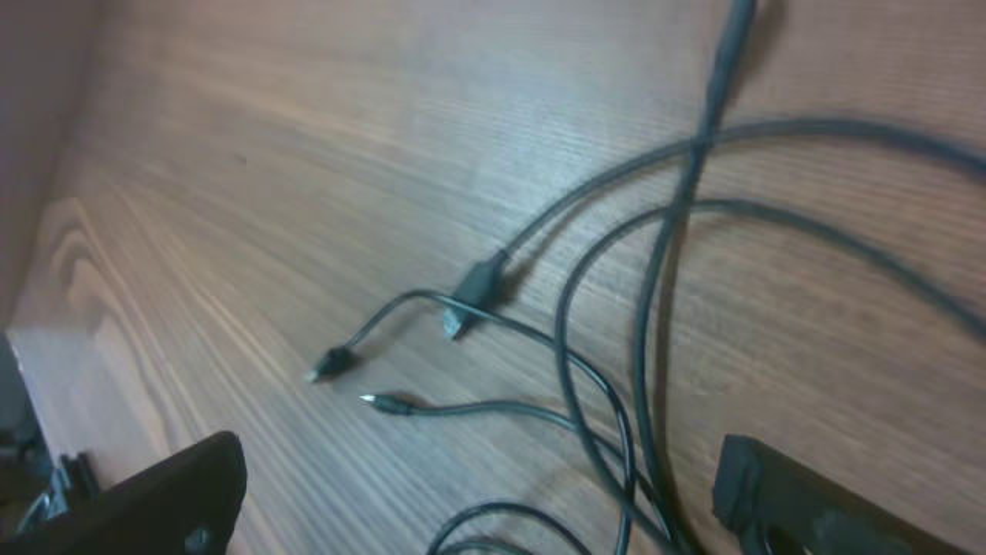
Right now, the smaller plug at (x=336, y=361) is 18.3 centimetres from the gripper tips.
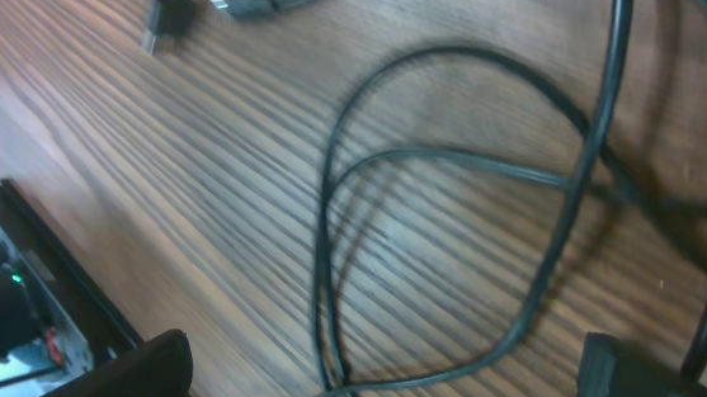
Right now, the smaller plug at (x=171, y=14) is 16.0 centimetres from the gripper tips.
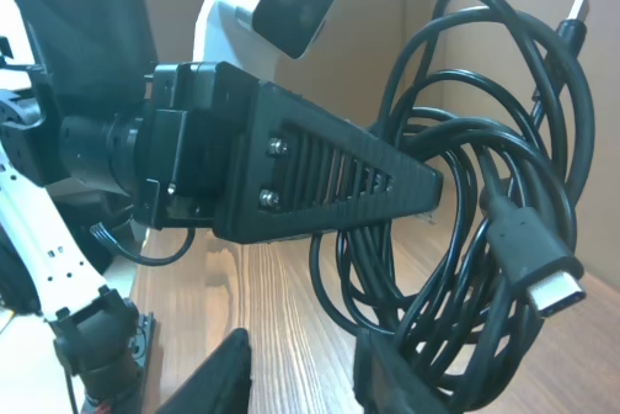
Right now, the smaller plug at (x=540, y=265) is 5.6 centimetres from the gripper tips.
